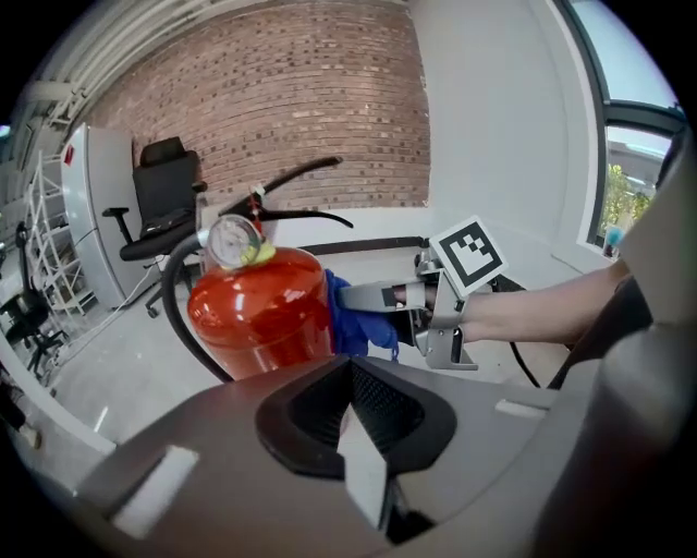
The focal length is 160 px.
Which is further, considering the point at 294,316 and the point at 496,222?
the point at 496,222

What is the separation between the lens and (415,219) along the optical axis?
4.291ft

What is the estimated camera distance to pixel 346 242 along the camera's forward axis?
129.7 cm

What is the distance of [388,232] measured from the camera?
1316mm

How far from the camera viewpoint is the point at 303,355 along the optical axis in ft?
0.432

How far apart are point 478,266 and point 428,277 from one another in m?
0.049

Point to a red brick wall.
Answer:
[284, 110]

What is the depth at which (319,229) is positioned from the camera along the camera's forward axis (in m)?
1.241

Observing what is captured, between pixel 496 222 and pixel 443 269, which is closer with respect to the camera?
pixel 443 269

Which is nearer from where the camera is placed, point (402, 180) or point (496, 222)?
point (496, 222)

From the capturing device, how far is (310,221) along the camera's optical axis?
1.212 m

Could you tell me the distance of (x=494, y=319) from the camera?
0.140 meters

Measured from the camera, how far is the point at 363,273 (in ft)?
3.416

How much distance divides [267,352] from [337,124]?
1.406 m

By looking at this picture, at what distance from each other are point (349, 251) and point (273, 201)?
2.312 feet

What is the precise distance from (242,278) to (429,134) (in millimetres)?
1660

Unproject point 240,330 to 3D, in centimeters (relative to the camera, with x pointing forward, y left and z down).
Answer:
(9.6, 7.2, 3.7)

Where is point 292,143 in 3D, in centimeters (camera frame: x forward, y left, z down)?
(94.5, 38.9, -94.8)
